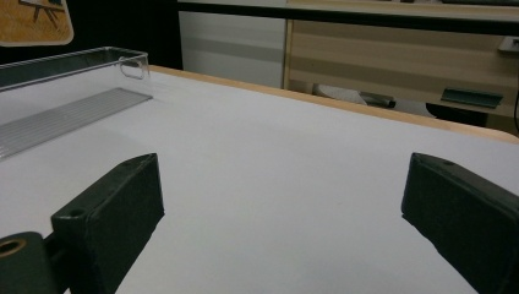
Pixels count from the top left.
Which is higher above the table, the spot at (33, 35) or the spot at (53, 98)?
The spot at (33, 35).
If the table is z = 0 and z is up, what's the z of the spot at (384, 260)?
0.0 inches.
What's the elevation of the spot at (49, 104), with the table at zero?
0.7 inches.
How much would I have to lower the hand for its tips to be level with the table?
4.2 inches.
